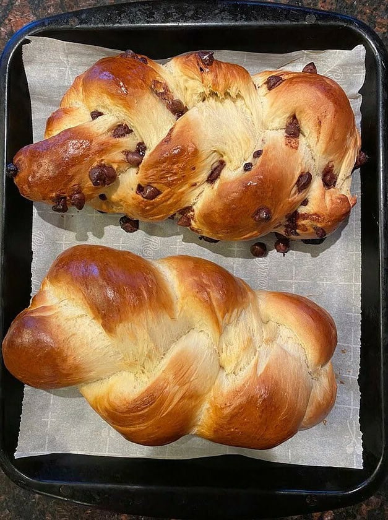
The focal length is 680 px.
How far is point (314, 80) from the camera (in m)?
0.485
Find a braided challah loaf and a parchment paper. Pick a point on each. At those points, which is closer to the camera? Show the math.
Braided challah loaf: pixel (198, 147), depth: about 46.8 cm
Parchment paper: pixel (167, 238), depth: about 53.6 cm
Comparison: 46.8 < 53.6
Answer: braided challah loaf
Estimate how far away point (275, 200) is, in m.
0.477
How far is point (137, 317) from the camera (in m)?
0.454
